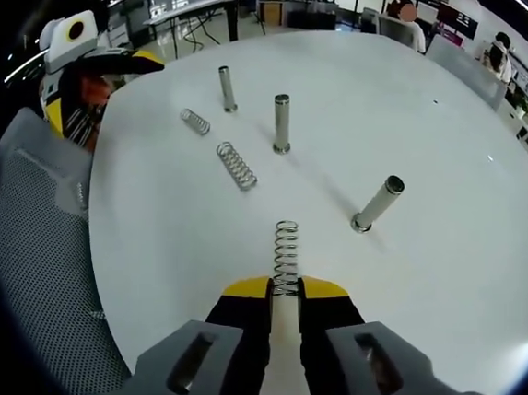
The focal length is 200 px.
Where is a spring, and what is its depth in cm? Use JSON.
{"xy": [287, 247], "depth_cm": 13.5}
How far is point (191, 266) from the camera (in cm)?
12.6
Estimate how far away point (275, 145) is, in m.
0.182
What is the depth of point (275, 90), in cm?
24.9
